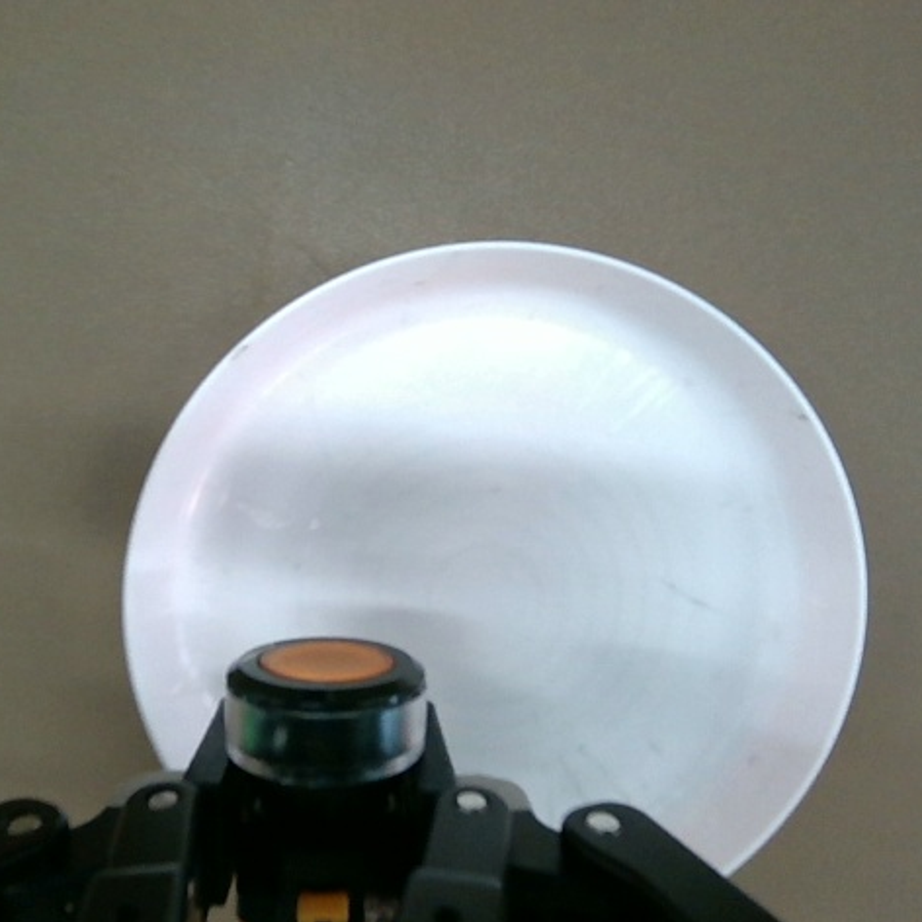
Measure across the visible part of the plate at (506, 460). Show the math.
True size ≈ 17.7 cm
Opposite edges: (153, 466), (863, 601)
Size in pixels = √((863 − 153)² + (601 − 466)²) = 723 px
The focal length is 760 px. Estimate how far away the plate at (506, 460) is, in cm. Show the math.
Depth = focal length × true size / size in pixels = 760 × 17.7 / 723 = 18.6 cm
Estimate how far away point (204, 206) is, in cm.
19.4
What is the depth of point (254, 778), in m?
0.116
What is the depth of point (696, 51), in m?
0.186
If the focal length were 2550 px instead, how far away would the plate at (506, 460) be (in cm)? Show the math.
Depth = focal length × true size / size in pixels = 2550 × 17.7 / 723 = 62.4 cm
